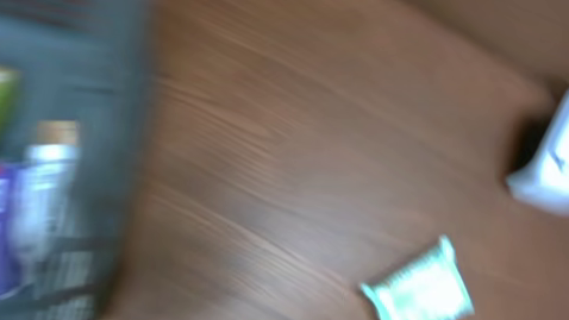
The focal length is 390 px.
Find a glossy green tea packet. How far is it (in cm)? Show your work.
Position in the image: (420, 299)
Opposite edges: (380, 318), (459, 273)
Size in the image = √((459 − 380)² + (318 − 273)²) = 91 px
Actual size ≈ 11.5 cm
Depth = focal length × actual size ÷ size in the image = 390 × 11.5 ÷ 91 = 49.3 cm
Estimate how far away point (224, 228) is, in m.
0.468
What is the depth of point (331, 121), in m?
0.497
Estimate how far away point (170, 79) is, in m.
0.478
